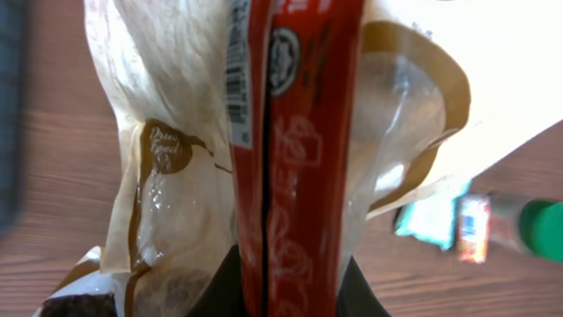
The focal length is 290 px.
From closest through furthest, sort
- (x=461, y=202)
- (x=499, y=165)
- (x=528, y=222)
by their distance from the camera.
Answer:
1. (x=528, y=222)
2. (x=461, y=202)
3. (x=499, y=165)

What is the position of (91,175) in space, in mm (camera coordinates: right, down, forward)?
(-219, 19, 324)

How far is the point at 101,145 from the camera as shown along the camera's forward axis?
32.6 centimetres

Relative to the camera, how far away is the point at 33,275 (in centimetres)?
31.7

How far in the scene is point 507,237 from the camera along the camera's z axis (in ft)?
1.108

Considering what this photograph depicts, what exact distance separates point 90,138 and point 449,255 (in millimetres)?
476

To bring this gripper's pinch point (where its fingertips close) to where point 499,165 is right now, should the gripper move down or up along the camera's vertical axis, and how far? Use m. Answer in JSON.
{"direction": "up", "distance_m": 0.024}

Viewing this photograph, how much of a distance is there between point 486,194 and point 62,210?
53.1 centimetres

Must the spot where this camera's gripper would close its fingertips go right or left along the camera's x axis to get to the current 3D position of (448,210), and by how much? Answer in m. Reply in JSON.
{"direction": "right", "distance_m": 0.211}

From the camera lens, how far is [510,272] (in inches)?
15.67

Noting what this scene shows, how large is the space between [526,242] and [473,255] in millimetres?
54

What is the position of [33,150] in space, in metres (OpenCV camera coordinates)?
(-0.278, -0.010, 0.316)

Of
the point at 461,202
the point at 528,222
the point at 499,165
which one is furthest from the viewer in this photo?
the point at 499,165

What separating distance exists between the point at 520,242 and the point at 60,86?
552 mm

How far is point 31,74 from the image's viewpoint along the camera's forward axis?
315 millimetres

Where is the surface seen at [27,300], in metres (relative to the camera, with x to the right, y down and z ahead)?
(-0.284, 0.158, 0.316)

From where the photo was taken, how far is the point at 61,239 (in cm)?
32.0

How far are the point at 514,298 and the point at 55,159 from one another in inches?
24.37

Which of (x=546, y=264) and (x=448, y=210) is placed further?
(x=546, y=264)

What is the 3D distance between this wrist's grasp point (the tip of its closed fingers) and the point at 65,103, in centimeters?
34.7

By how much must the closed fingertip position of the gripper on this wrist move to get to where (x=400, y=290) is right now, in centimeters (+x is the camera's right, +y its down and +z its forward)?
(15.8, 13.9, 28.1)

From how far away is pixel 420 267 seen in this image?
0.380 meters

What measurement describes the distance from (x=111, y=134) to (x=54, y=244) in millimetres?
139

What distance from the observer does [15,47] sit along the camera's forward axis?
282 millimetres

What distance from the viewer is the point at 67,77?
32.1 centimetres

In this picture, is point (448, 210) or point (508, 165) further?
point (508, 165)
